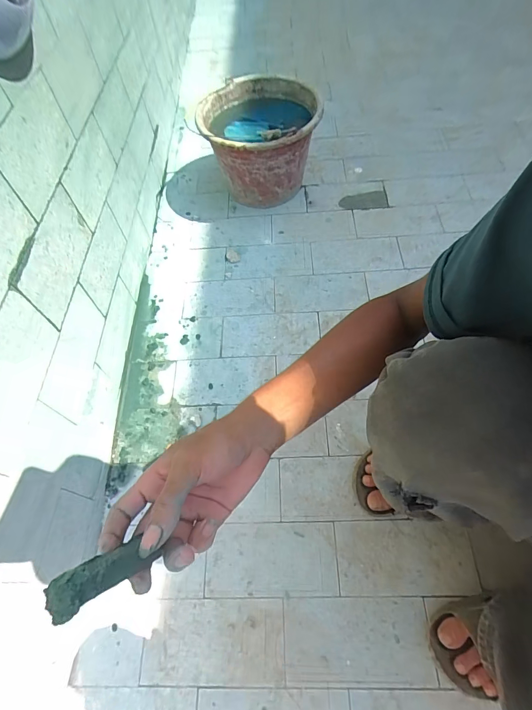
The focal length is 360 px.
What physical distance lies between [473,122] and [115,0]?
0.919 m

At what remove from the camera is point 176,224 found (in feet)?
3.012

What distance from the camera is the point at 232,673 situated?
49.9 cm

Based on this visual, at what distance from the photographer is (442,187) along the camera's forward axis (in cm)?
91.2

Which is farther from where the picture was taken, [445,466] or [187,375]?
[187,375]

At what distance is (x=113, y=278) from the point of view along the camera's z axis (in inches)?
27.23

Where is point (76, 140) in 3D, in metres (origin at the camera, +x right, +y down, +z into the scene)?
(-0.301, -0.341, 0.579)

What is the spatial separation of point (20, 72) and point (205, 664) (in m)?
0.818

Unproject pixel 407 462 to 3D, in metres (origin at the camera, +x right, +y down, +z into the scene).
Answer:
(0.094, 0.071, 0.241)

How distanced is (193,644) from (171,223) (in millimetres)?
855

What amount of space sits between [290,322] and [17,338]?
48.3cm

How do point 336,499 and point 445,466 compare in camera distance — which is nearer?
point 445,466

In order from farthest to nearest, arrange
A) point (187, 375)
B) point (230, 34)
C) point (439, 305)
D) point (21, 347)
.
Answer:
1. point (230, 34)
2. point (187, 375)
3. point (21, 347)
4. point (439, 305)

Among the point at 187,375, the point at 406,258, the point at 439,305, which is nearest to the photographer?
the point at 439,305

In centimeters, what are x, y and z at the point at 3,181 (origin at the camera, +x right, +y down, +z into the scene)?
(-30.7, -20.2, 42.4)

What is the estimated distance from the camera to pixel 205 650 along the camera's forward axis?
1.688 feet

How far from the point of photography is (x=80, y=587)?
212 mm

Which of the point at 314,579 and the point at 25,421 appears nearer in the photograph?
the point at 25,421

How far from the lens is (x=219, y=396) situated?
69.5cm

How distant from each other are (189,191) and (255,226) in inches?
8.65

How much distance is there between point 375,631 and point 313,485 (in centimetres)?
20.9

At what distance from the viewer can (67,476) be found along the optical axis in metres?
0.519

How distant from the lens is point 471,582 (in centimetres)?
52.6
